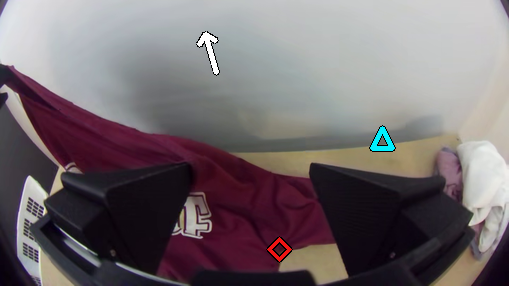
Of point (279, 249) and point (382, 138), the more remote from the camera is point (382, 138).
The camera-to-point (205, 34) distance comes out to 20.3 cm.
